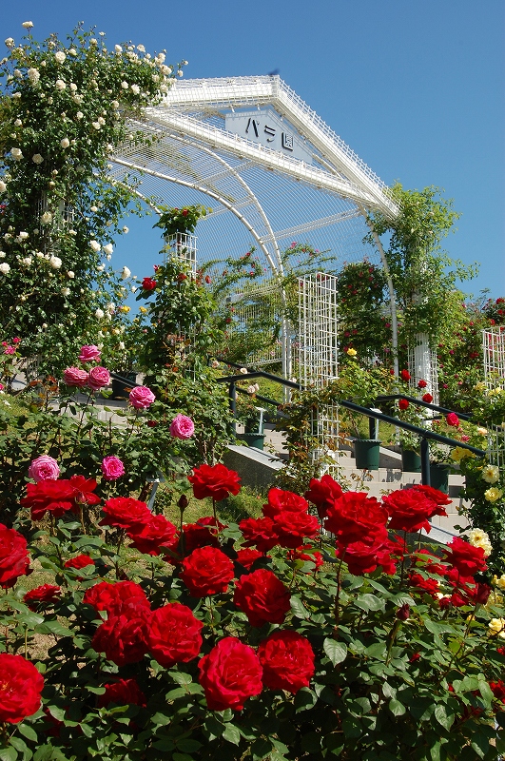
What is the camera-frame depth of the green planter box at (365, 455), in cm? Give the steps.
Edges: (366, 439), (366, 470)
Physical span across the view ≈ 32.1 cm
Apparent span = 470 - 439 = 31 px
Focal length ≈ 700 px
Depth = focal length × physical span / apparent span = 700 × 32.1 / 31 = 724.8 cm
